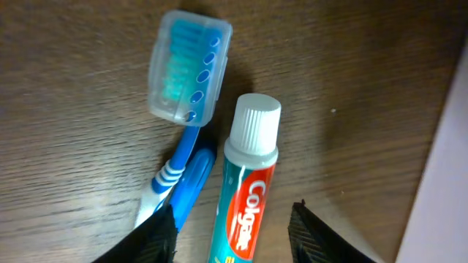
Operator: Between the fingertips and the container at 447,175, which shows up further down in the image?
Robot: The fingertips
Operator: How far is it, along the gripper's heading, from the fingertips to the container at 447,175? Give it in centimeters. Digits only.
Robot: 2.6
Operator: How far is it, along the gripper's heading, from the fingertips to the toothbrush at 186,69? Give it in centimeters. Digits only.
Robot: 0.8
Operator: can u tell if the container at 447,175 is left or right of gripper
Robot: right
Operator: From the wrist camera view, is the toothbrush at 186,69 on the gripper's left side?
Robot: Yes
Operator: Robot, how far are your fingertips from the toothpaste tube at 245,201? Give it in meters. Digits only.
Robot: 0.008
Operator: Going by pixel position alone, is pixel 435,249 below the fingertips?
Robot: Yes
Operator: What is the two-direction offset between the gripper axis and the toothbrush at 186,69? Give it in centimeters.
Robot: left 1.5 / up 5.6
